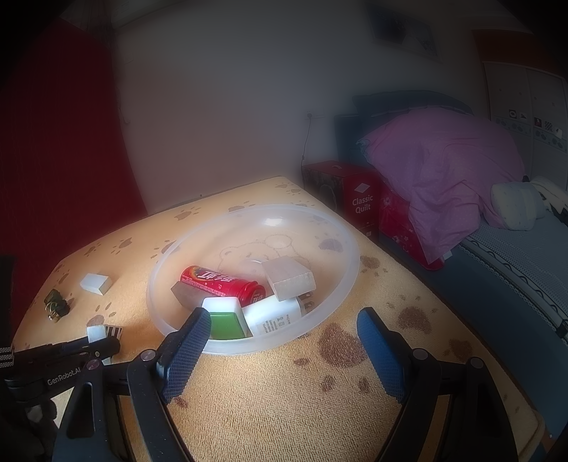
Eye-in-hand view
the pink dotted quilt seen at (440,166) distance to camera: 0.76 metres.
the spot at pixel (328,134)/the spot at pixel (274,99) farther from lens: The spot at pixel (328,134).
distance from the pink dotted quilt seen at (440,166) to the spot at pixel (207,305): 1.07 metres.
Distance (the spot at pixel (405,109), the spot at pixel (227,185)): 1.55 metres.
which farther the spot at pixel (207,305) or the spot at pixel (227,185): The spot at pixel (227,185).
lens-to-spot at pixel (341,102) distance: 1.40 metres.
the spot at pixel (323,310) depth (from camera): 0.15 metres.
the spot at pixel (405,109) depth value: 1.28 metres.
